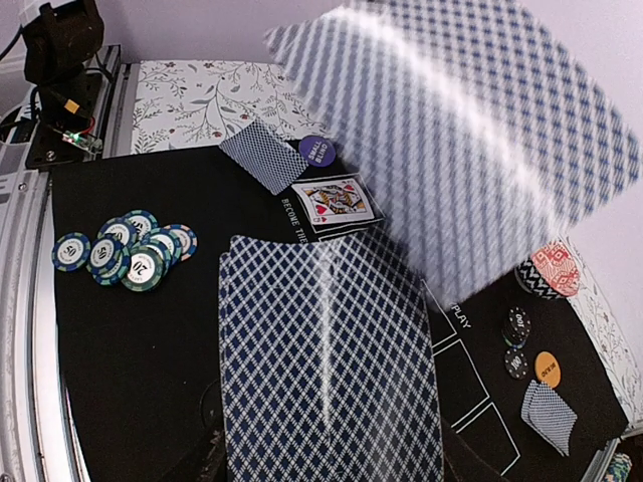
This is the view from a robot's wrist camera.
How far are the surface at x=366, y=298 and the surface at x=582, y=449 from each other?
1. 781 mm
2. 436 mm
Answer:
2
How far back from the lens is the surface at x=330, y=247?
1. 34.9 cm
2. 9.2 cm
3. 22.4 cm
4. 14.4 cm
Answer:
2
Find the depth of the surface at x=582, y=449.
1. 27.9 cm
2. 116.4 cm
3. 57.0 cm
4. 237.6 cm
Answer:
1
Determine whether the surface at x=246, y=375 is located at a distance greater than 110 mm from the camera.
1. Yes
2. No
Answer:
2
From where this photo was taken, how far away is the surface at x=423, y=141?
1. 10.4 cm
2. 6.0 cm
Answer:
2
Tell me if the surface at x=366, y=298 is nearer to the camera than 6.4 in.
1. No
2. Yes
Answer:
2
